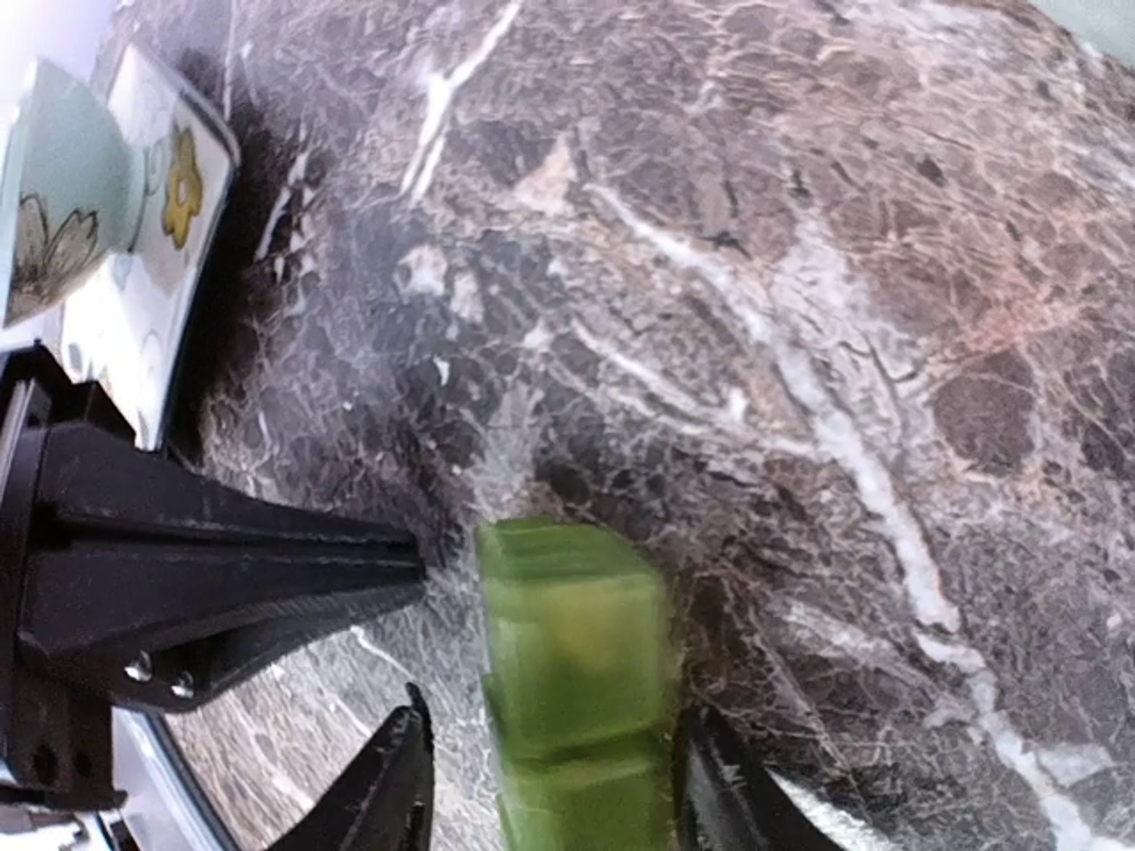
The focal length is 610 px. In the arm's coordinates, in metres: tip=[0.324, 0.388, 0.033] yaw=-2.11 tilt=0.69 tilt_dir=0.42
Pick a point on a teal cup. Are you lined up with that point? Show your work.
Teal cup: at (73, 178)
Spot straight below the gripper: (553, 735)
Error right in the image ~ -0.193 m
Error up in the image ~ 0.141 m
Image right, in the arm's axes = (cos(yaw), sin(yaw)) = (cos(-2.11), sin(-2.11)) = (-0.513, -0.858)
Image up, in the arm's axes = (-sin(yaw), cos(yaw)) = (0.858, -0.513)
Move = error right * image right + error up * image up = -0.193 * (-0.513, -0.858) + 0.141 * (0.858, -0.513) = (0.220, 0.093) m
Goal = tip + move = (0.324, 0.388) + (0.220, 0.093) = (0.544, 0.481) m
Distance to move = sqrt(0.220**2 + 0.093**2) = 0.239 m
Lined up (within 0.02 m)? 0.239 >= 0.02, so no
